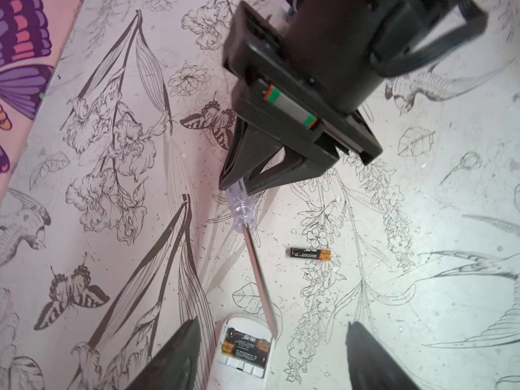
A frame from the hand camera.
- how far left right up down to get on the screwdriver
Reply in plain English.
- The sideways and vertical offset from the gripper's axis to the screwdriver is 0.023 m to the left and 0.014 m up.
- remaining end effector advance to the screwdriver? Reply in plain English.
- The gripper's remaining advance to be level with the screwdriver is 0.098 m.
